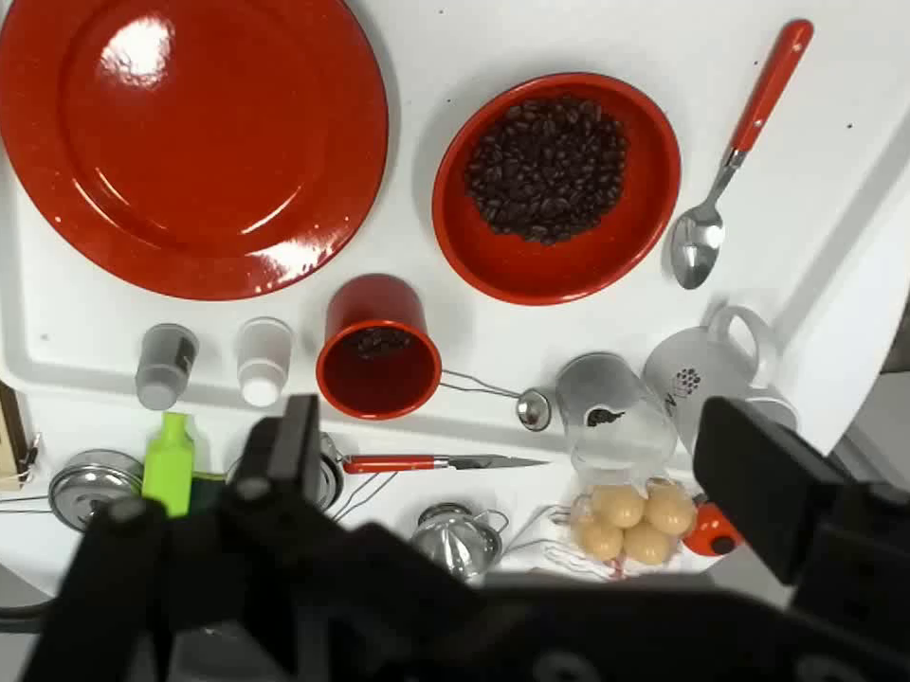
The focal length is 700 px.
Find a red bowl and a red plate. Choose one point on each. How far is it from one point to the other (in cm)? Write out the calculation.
Red bowl: at (591, 265), depth ≈ 52.5 cm
Red plate: at (189, 142), depth ≈ 48.0 cm
Gap in the image plane ≈ 30.2 cm
Depth gap = 52.5 - 48.0 = 4.5 cm
Total distance = √(gap in the image plane² + depth gap²) = √(30.2² + 4.5²) = 30.5 cm
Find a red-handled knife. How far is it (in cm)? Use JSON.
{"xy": [392, 462], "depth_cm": 65.2}
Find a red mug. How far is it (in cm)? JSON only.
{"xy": [378, 304], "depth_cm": 52.0}
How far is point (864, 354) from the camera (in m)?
0.620
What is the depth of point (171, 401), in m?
0.525
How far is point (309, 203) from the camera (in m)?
0.507
